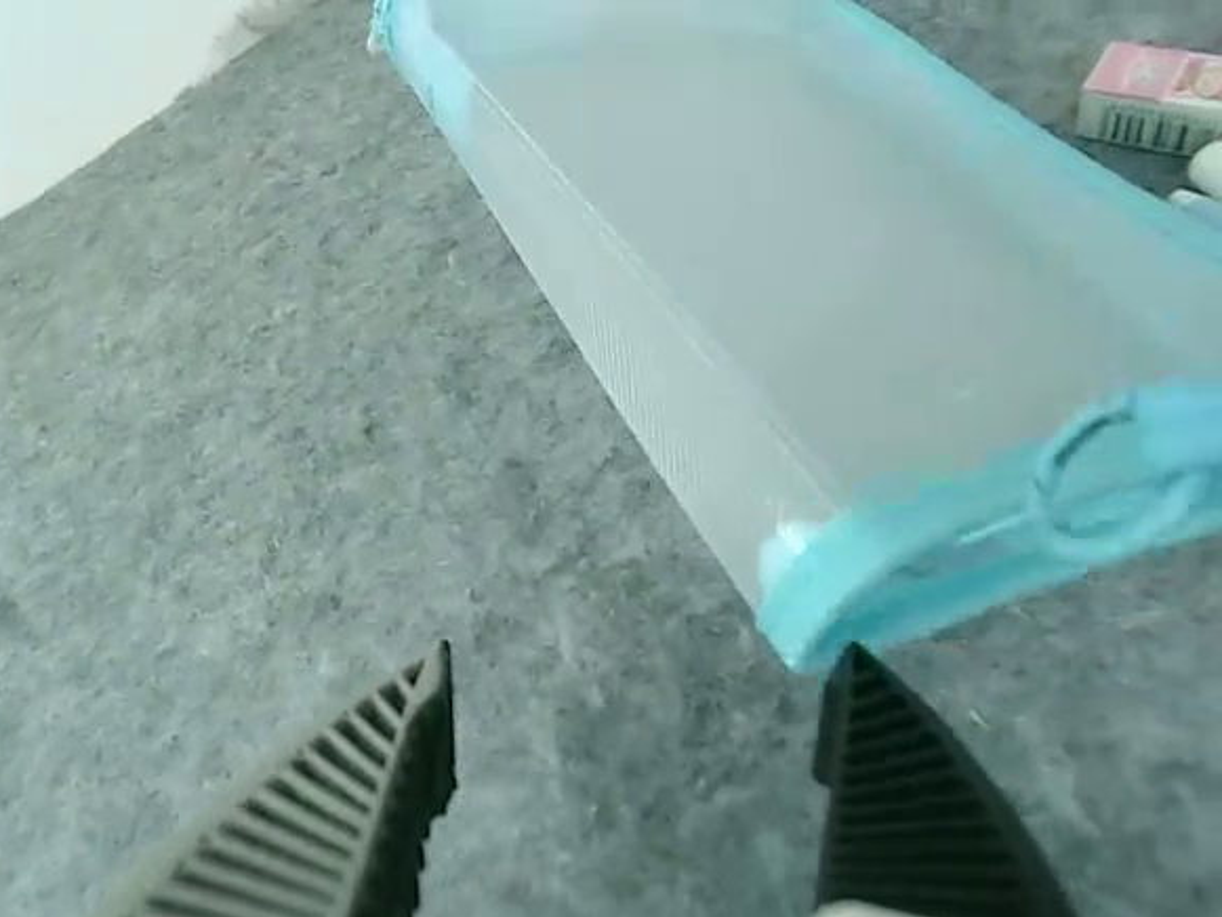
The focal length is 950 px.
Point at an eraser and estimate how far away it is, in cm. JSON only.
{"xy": [1153, 99], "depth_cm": 19.5}
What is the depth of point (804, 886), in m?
0.170
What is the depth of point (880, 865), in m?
0.083
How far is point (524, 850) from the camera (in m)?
0.189
